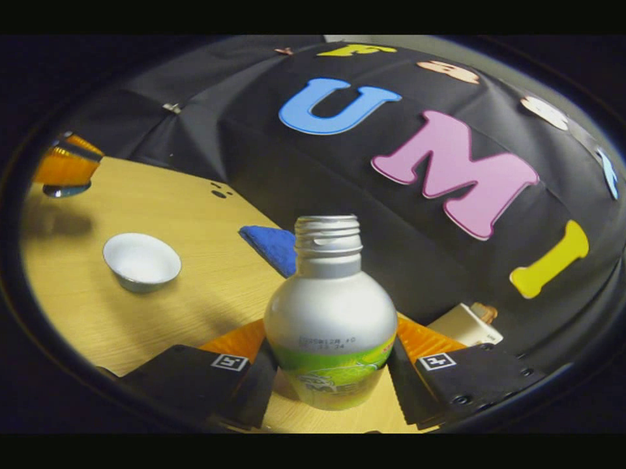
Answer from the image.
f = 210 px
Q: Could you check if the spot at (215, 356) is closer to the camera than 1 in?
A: No
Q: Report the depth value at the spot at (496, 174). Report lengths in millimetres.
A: 390
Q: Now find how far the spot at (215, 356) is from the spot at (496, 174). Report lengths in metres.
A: 0.663
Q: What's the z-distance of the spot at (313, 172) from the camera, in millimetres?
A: 630
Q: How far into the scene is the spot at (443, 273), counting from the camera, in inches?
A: 18.7
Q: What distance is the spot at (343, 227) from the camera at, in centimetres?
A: 9.3
